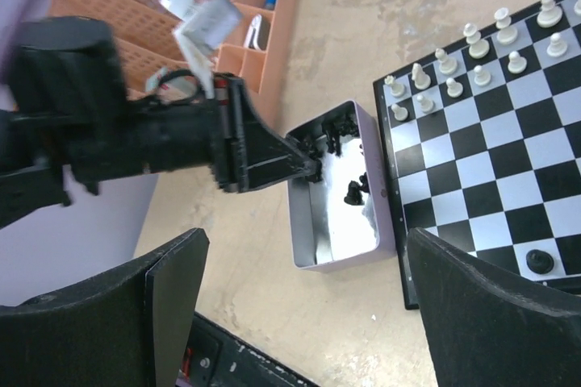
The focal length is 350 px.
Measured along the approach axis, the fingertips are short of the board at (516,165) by 0.14 meters.
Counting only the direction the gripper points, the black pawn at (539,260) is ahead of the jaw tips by 0.06 meters.
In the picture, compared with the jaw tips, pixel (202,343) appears lower.
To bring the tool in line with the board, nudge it right.
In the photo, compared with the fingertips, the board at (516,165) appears higher.
